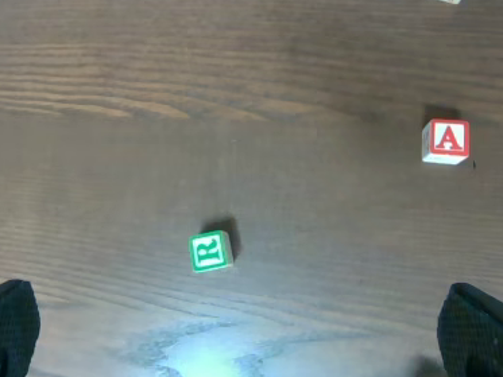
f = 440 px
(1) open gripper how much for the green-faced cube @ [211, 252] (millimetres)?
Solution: 34 millimetres
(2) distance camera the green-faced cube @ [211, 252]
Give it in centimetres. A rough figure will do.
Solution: 36 centimetres
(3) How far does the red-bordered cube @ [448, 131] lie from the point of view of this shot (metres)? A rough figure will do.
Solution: 0.35 metres
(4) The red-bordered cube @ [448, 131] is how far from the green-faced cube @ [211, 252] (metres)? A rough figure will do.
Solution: 0.22 metres
